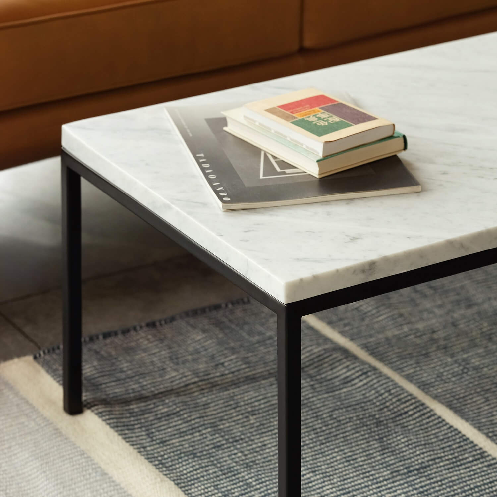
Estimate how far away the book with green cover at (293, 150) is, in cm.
227.6
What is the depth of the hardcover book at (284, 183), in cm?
224.9
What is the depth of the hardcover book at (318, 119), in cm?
227.7
